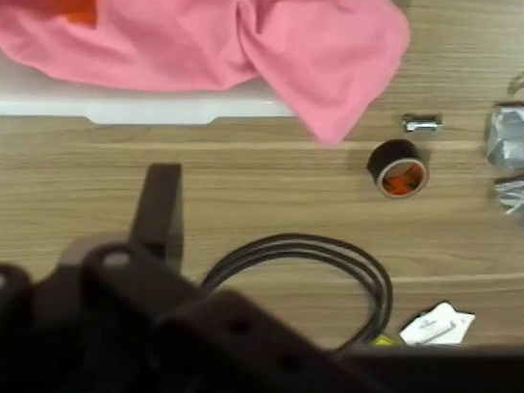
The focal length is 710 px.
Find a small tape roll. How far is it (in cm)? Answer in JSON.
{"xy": [397, 167], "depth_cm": 60.8}
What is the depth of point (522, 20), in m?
0.565
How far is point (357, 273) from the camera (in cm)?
69.6
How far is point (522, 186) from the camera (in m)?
0.653
